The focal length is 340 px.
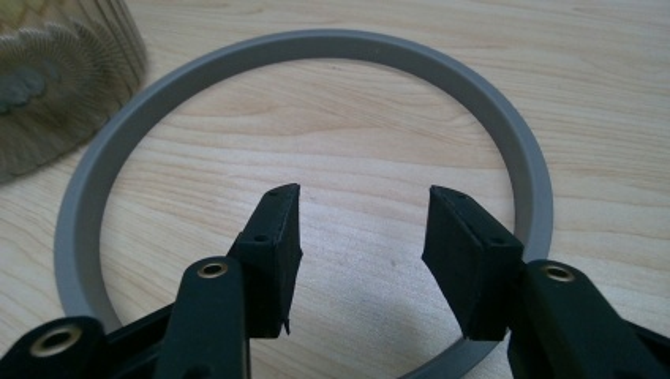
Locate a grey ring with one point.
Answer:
[316,43]

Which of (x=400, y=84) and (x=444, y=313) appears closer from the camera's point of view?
(x=444, y=313)

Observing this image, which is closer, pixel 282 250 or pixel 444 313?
pixel 282 250

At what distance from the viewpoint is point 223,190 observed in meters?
0.164

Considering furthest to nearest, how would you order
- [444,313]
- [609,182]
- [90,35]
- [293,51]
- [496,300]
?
[293,51], [90,35], [609,182], [444,313], [496,300]

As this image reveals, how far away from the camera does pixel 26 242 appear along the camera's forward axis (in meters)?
0.153

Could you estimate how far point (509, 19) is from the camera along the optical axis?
238 millimetres

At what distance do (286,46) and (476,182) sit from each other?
14.3 centimetres

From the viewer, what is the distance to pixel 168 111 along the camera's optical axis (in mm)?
200

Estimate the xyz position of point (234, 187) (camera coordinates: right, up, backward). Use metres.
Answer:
(-0.048, 0.001, -0.165)

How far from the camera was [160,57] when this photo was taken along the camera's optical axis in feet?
0.776

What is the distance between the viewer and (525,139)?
0.154 meters

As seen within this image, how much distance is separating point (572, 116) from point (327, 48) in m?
0.145

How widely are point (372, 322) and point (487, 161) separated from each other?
0.095 metres

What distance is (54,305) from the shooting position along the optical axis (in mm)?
135

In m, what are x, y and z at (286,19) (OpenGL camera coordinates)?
(-0.036, 0.128, -0.257)

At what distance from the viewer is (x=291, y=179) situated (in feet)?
0.543

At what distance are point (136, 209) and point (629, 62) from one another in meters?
0.285
